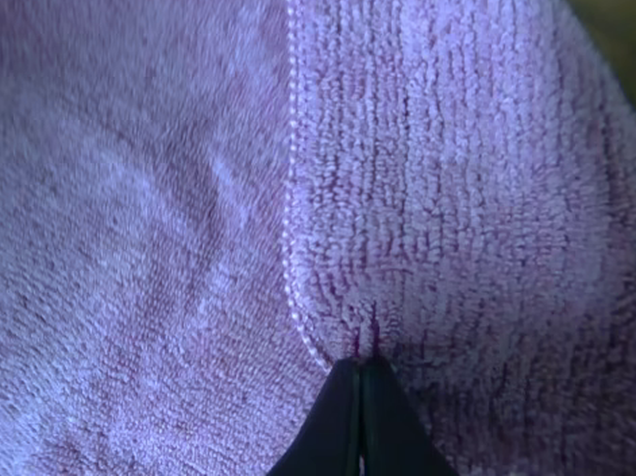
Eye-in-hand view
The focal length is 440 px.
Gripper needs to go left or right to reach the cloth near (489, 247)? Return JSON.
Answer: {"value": "right"}
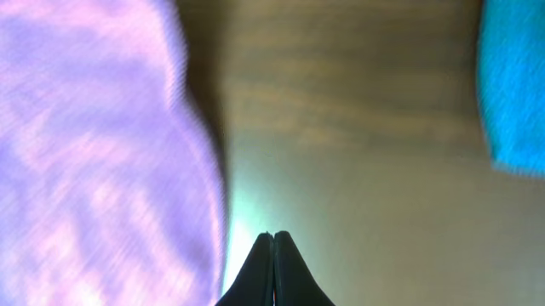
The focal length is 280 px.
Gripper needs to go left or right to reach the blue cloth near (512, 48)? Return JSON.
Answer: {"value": "right"}
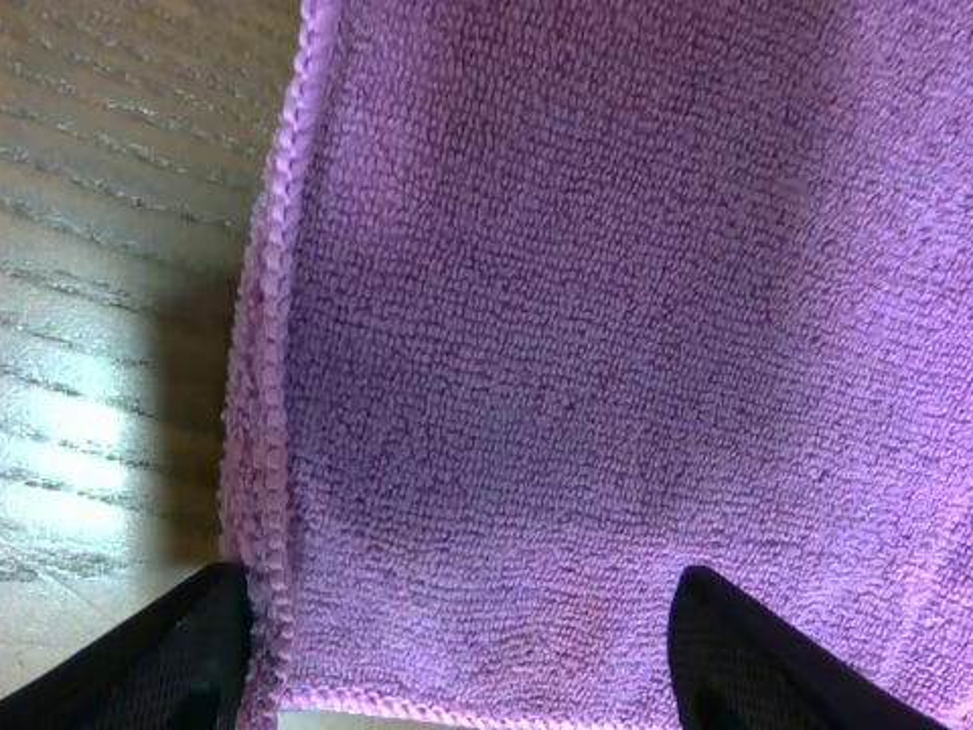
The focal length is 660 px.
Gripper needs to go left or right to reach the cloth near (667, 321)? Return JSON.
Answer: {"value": "right"}
